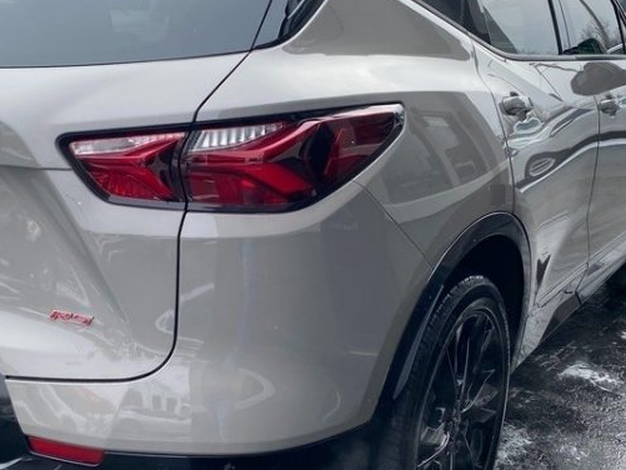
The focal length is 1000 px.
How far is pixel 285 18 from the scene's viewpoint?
2.23m

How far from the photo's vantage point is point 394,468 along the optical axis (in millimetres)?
2397

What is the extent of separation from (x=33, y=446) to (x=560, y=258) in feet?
6.68

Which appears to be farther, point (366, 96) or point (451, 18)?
point (451, 18)

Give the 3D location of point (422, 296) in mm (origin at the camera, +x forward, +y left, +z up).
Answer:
(2431, -264, -150)

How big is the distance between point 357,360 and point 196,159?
584 millimetres

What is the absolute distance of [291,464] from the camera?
83.5 inches

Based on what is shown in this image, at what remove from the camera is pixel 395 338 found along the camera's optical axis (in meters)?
2.33

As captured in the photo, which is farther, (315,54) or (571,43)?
(571,43)

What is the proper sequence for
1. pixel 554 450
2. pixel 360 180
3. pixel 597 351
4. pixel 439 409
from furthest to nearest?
pixel 597 351 → pixel 554 450 → pixel 439 409 → pixel 360 180

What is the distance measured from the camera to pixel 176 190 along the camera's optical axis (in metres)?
1.99

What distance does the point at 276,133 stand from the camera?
2.03 m

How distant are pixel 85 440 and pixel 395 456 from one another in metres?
0.77

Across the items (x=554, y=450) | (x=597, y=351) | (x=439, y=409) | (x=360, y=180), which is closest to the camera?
(x=360, y=180)

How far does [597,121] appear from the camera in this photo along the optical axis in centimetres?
373

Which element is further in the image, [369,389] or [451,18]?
[451,18]

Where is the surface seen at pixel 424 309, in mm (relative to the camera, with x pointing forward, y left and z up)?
(2439, -268, -181)

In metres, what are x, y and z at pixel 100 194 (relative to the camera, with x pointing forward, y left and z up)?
(2.01, 0.43, 0.08)

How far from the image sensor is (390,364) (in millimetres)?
2331

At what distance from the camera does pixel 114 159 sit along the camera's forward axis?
1994mm

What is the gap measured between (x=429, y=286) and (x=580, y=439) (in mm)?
1647

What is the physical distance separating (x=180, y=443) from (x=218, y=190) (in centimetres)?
52

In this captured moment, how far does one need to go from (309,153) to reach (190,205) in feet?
0.89
